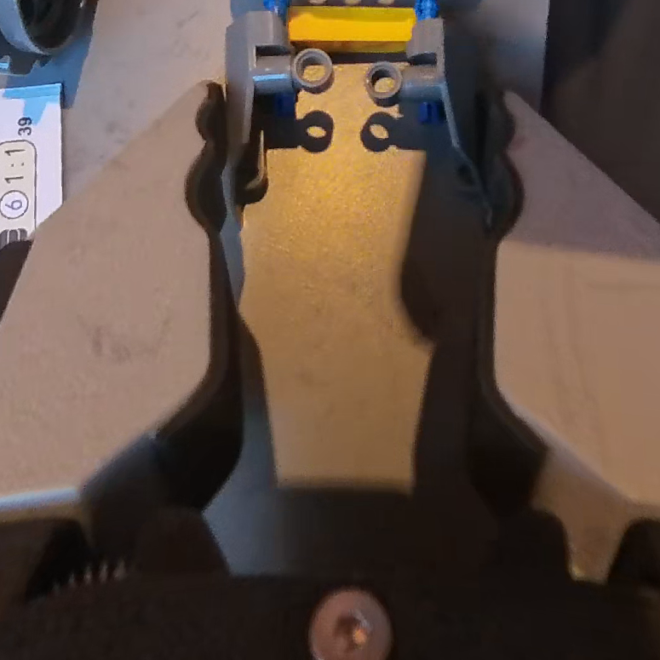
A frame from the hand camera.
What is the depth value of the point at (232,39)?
It's roughly 12.7 cm from the lens.
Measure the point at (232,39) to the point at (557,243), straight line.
I get 7.7 cm.
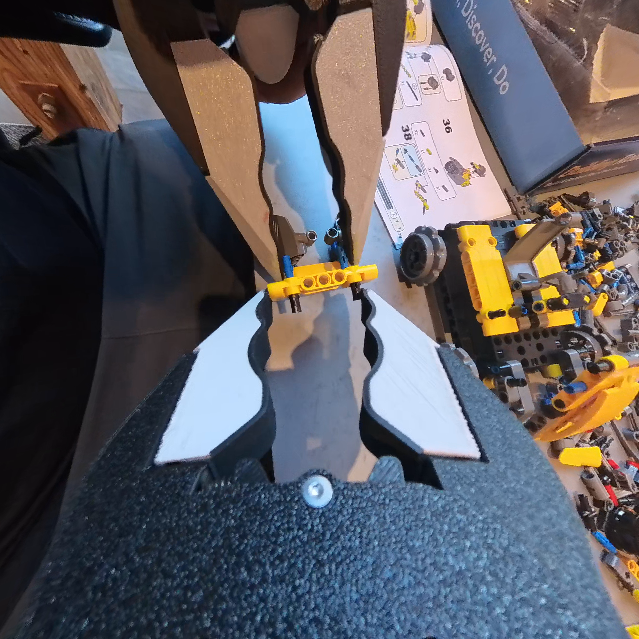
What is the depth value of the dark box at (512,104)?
It's roughly 22.7 cm from the lens.
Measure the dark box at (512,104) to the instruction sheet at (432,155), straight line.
I get 7.9 cm.
